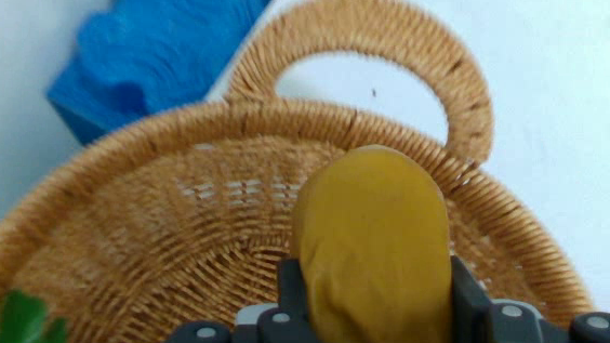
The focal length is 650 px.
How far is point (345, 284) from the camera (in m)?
0.167
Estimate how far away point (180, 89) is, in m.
0.461
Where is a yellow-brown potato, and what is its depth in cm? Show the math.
Position in the image: (370, 224)
Edges: (303, 272), (450, 268)
Size in pixels = √((450 - 303)² + (272 - 268)²) = 147 px
True size ≈ 3.9 cm
Distance from the camera = focal length · true size / size in pixels = 650 · 3.9 / 147 = 17.2 cm
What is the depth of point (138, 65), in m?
0.469
